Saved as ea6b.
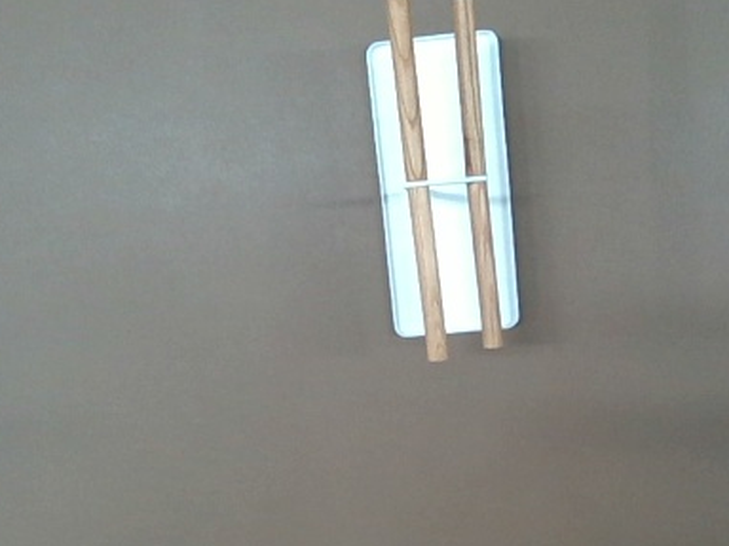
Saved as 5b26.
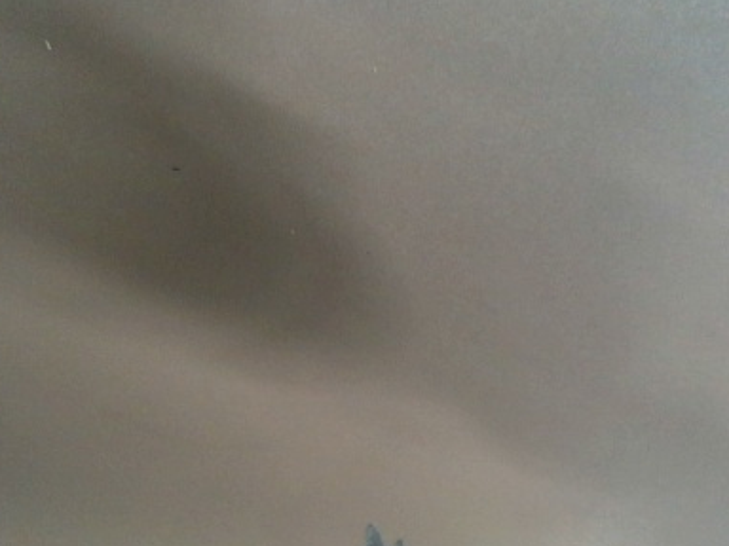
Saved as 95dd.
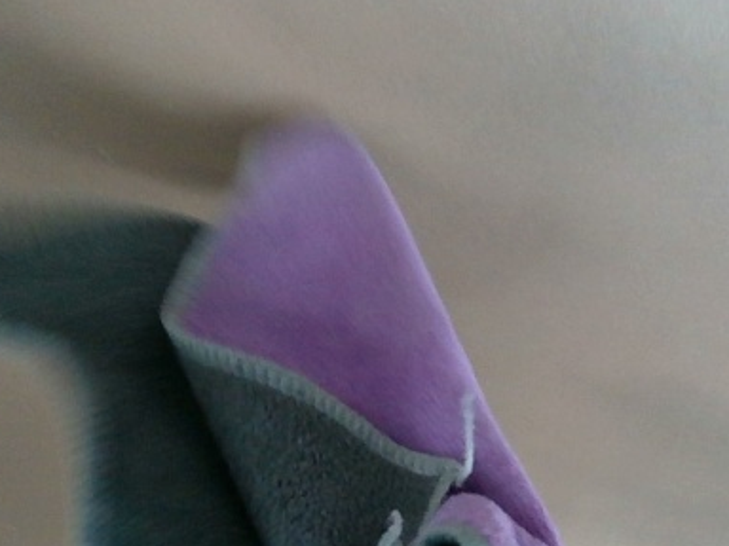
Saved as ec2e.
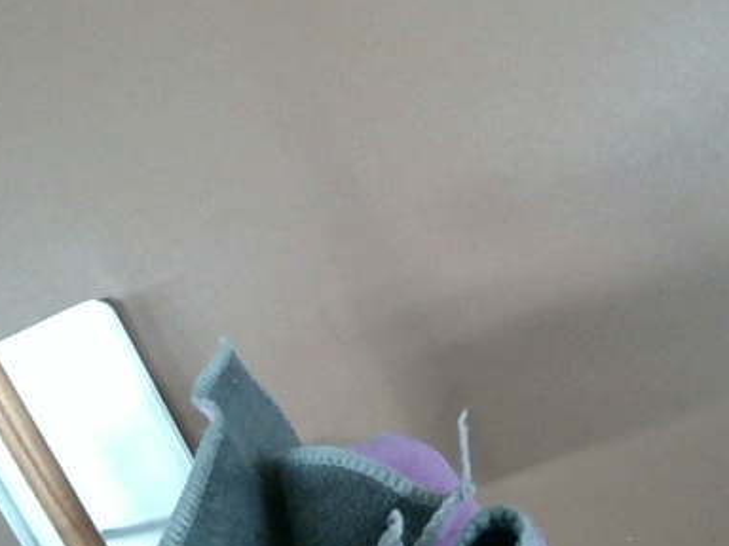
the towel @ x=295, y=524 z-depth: 20.4 centimeters.
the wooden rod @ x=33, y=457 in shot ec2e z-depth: 31.7 centimeters.
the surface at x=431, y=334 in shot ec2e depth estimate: 41.7 centimeters.
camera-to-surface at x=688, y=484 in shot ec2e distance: 41.7 centimeters.
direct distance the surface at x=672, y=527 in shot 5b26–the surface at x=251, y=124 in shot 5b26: 38.6 centimeters.
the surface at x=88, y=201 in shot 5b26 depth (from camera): 27.9 centimeters.
